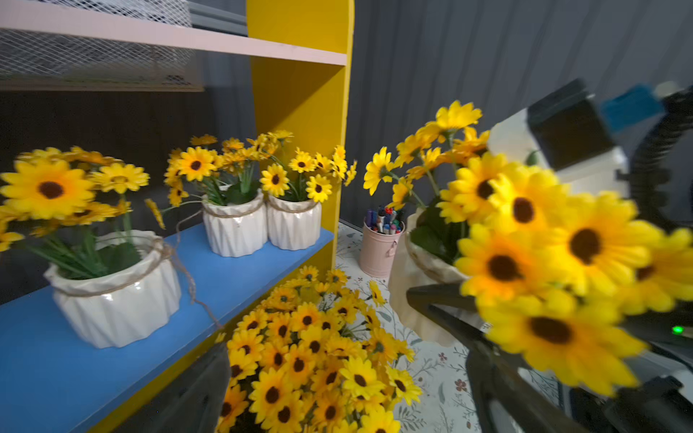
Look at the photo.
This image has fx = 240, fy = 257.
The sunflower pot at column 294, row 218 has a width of 8.5 cm.
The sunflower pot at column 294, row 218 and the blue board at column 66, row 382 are 26.9 cm apart.
